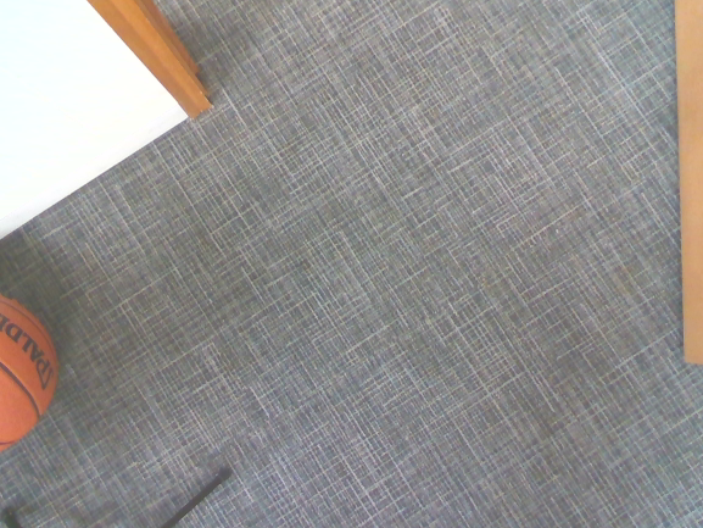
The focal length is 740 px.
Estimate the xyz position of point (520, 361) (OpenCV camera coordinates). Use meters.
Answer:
(0.255, 0.147, 1.117)

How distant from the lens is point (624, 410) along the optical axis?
1112 mm

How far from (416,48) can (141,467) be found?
29.85 inches

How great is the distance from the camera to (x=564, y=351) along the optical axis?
111.7 centimetres

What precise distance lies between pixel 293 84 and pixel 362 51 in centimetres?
11.9

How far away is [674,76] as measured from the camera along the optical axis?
44.84 inches

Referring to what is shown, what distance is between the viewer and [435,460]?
3.638 feet

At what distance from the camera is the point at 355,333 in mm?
1119

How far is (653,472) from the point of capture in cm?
110.7

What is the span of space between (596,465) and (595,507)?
6.2 centimetres

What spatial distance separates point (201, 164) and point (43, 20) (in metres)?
0.40

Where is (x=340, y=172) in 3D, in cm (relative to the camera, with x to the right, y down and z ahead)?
(-1.7, -14.0, 113.1)

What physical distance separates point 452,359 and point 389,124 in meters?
0.37

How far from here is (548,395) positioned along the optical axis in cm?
111.4

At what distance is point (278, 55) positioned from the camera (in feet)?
3.74

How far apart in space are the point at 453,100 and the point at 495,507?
616 mm

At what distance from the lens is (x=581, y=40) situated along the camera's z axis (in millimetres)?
1140

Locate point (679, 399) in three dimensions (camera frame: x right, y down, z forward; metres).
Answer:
(0.487, 0.201, 1.112)
